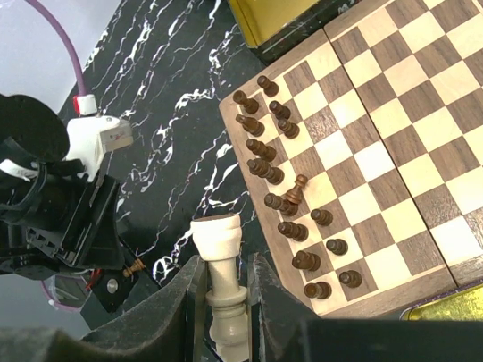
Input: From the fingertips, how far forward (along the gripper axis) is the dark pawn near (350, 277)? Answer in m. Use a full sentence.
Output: The approach-axis offset between the TCP and the dark pawn near (350, 277) is 0.092 meters.
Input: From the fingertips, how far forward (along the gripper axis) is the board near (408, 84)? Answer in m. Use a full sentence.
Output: The approach-axis offset between the TCP and the board near (408, 84) is 0.234 meters.
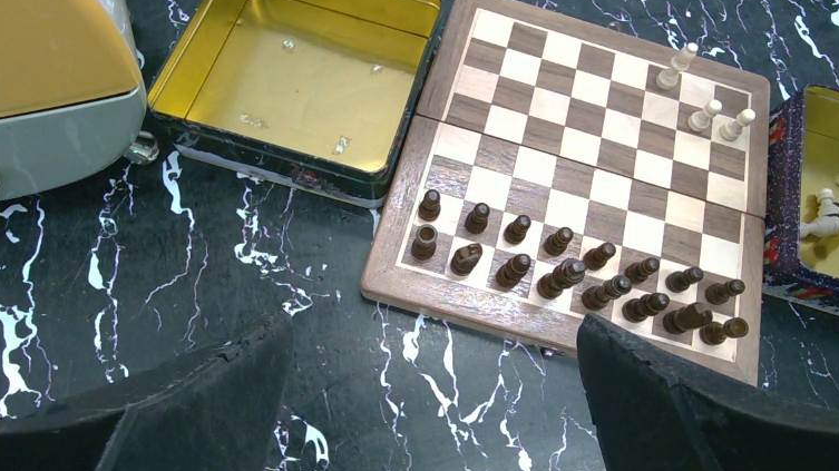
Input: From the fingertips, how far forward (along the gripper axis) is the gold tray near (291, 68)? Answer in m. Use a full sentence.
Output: The approach-axis offset between the TCP and the gold tray near (291, 68) is 0.296 meters.
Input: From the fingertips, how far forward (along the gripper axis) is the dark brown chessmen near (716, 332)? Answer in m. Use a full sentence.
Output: The approach-axis offset between the TCP and the dark brown chessmen near (716, 332) is 0.096 meters.
